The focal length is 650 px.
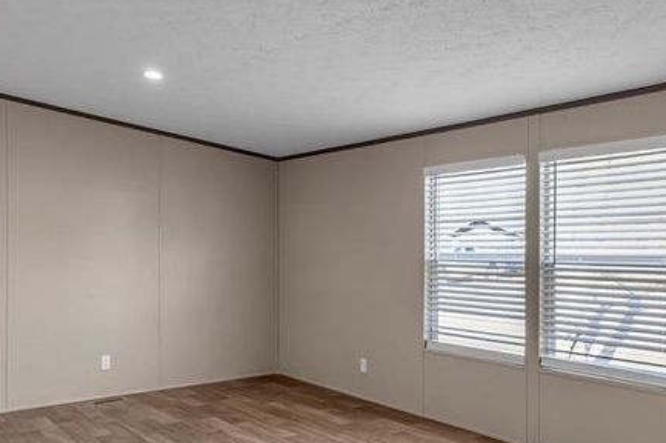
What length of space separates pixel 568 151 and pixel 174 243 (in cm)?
374

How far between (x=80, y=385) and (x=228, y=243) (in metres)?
1.95

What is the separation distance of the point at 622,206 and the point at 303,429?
2.76 m

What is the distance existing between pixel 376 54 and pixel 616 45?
1.25m

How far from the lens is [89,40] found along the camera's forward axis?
3792mm

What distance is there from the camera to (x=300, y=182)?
22.1 feet

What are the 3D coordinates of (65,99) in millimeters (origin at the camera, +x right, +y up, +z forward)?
(-2174, 989, 5254)

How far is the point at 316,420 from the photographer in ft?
16.9

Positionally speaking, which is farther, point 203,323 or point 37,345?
point 203,323

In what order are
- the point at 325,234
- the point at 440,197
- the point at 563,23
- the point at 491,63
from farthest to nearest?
1. the point at 325,234
2. the point at 440,197
3. the point at 491,63
4. the point at 563,23

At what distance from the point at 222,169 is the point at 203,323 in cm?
157

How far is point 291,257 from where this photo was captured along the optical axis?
6825mm

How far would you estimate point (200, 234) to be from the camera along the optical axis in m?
6.45

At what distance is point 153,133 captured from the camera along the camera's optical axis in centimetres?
614

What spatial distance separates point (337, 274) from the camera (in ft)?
20.5

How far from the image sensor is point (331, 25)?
10.8 ft

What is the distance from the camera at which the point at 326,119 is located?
5210 mm

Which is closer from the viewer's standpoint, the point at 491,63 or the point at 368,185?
the point at 491,63

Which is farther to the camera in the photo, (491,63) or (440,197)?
(440,197)

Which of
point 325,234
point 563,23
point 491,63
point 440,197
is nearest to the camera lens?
point 563,23

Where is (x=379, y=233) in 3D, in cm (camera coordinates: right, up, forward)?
(41, -11, 579)

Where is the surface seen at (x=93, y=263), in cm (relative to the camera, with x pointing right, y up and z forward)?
(-214, -38, 575)

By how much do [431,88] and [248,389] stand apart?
3.50 metres
